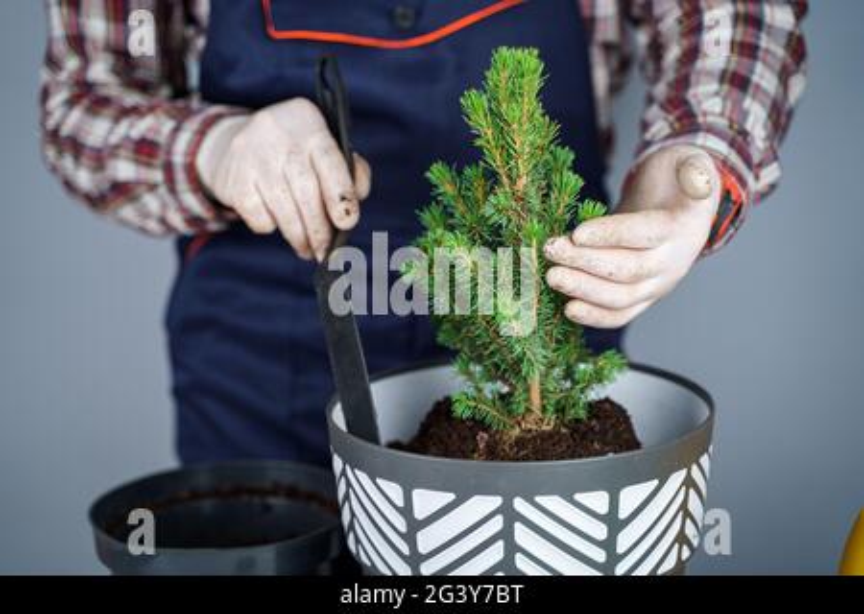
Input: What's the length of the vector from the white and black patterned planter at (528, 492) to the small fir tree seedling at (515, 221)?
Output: Close to 0.17 meters.
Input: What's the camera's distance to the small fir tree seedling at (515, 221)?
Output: It's roughly 0.99 meters from the lens.
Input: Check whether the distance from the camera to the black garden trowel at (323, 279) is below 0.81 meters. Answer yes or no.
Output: no
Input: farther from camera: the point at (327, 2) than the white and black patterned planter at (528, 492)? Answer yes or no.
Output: yes
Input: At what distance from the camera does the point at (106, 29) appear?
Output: The depth is 1.38 meters.
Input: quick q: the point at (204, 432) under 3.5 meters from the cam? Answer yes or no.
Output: yes
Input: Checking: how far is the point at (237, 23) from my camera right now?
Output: About 1.33 meters from the camera.
